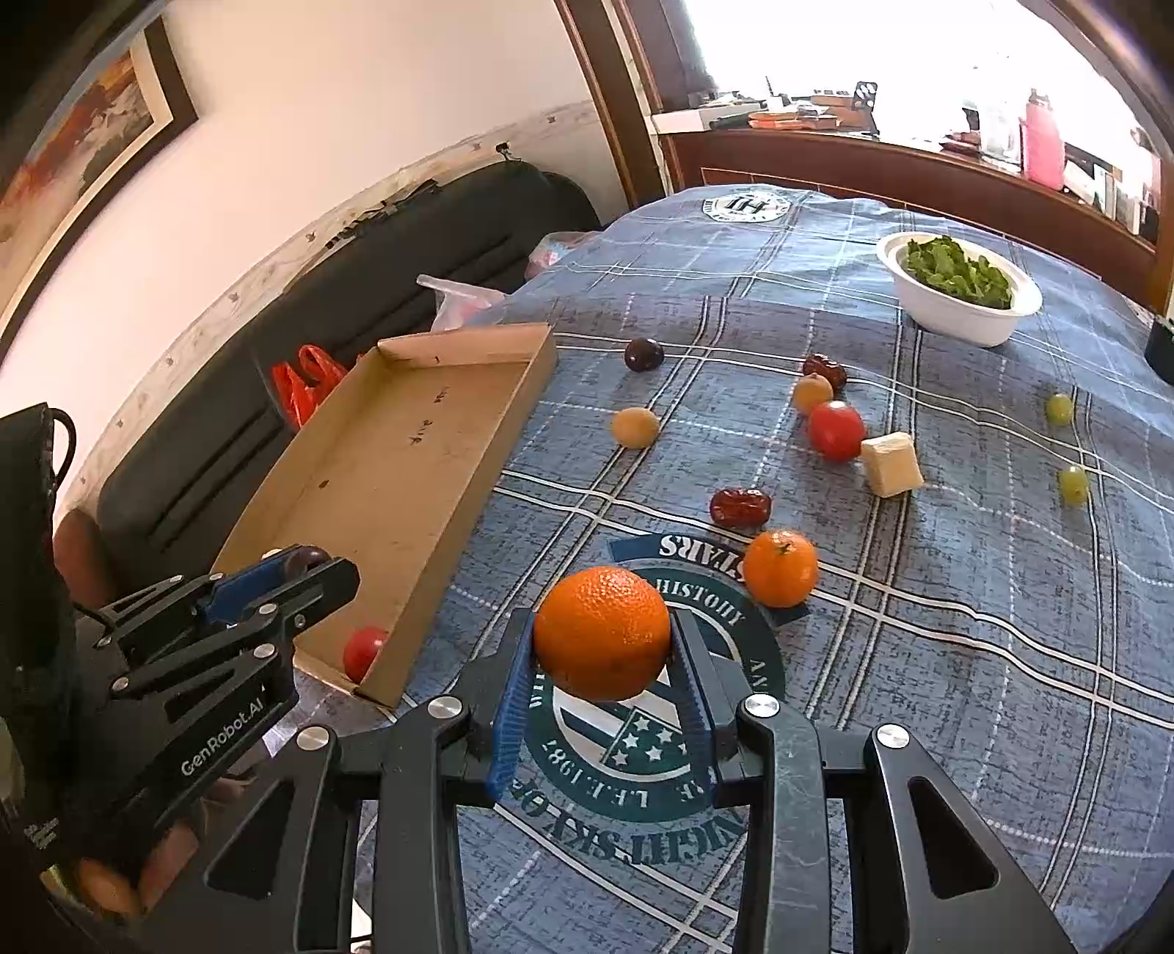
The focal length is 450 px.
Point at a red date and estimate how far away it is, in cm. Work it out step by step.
Location: (739, 505)
Endpoints: (709, 507), (771, 507)
Apparent span = 771 − 709 = 62 px
Physical span ≈ 3.1 cm
Distance from the camera = focal length × physical span / apparent span = 450 × 3.1 / 62 = 22.5 cm
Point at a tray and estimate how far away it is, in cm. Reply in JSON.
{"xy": [412, 470], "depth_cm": 31.6}
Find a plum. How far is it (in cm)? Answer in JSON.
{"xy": [644, 354], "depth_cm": 31.6}
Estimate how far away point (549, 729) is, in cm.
18.3
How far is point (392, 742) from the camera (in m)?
0.066
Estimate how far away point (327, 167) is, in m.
0.874
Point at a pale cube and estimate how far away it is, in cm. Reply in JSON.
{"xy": [891, 464], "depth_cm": 18.9}
